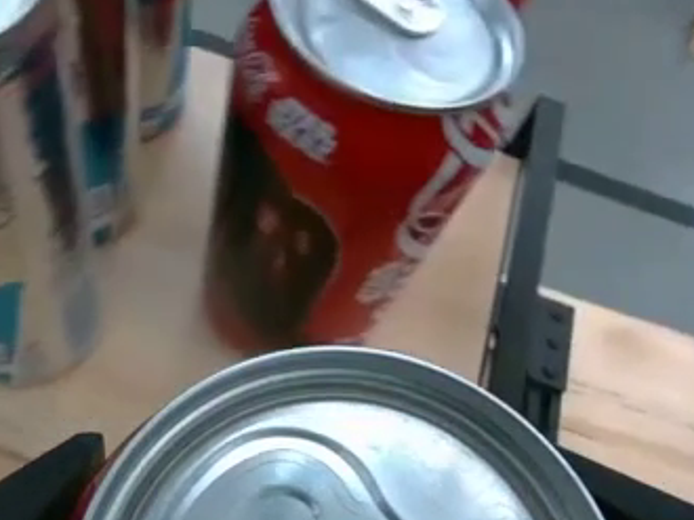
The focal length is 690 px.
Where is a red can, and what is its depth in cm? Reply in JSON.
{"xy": [377, 60], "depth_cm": 13.8}
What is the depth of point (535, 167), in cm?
27.2
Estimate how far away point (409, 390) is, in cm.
7.5
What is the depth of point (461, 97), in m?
0.14
